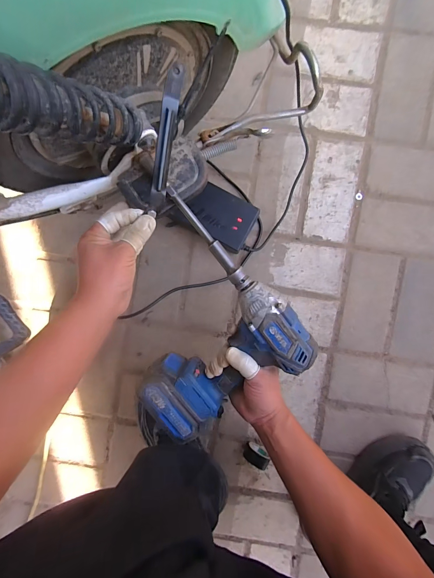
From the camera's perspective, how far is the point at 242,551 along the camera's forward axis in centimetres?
56.2

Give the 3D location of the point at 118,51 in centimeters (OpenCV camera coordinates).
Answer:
(-9.4, -22.6, 27.6)

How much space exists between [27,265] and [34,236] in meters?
0.058

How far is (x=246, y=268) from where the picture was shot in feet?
1.797

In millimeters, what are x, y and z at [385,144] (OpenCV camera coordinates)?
(312, -267, 534)

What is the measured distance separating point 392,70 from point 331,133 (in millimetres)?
151

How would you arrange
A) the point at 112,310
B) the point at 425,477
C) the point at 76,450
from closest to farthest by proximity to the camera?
the point at 112,310
the point at 425,477
the point at 76,450

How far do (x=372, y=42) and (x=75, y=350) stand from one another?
0.695 metres

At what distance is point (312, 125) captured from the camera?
0.536 m

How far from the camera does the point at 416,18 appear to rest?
0.521 meters

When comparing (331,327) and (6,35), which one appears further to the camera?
(331,327)

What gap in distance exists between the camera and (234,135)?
0.403 meters

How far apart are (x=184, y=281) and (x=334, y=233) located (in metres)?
0.299

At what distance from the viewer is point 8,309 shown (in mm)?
300

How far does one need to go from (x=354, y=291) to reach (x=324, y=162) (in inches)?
9.70

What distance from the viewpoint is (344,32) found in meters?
0.519

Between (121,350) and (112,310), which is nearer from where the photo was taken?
(112,310)

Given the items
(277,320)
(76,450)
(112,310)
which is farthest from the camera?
(76,450)

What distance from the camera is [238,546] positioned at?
1.852ft

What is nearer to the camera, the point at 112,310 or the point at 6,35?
the point at 6,35

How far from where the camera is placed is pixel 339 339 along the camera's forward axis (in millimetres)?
551

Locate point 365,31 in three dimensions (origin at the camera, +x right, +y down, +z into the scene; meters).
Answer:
(0.266, -0.461, 0.518)

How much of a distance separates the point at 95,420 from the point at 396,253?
667mm
